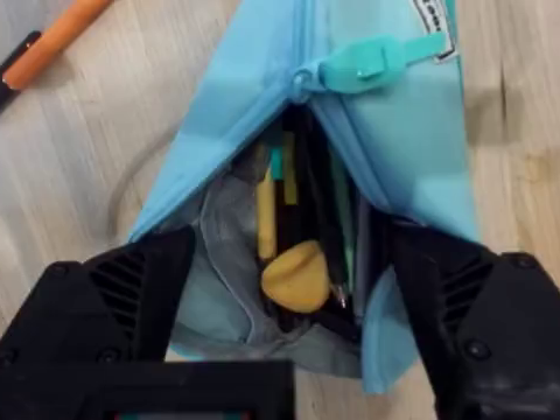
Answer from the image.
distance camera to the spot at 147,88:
235 mm
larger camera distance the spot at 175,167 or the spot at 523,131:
the spot at 523,131
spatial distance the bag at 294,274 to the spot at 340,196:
48 mm
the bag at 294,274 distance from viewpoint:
228 mm
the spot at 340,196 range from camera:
220 mm
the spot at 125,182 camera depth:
250 mm
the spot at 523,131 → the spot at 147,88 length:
206 mm
